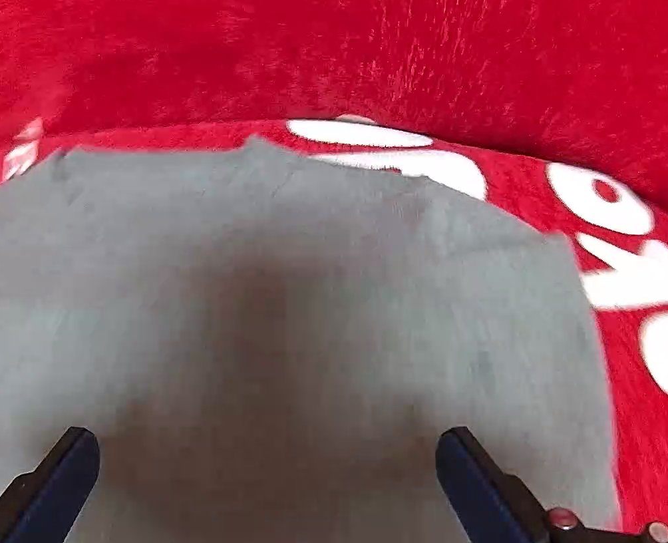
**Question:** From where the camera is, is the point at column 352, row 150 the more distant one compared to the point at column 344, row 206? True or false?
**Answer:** true

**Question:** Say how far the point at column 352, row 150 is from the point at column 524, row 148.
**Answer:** 130 millimeters

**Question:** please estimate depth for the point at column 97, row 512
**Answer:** 106 millimeters

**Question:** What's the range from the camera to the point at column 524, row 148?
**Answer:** 268 millimeters

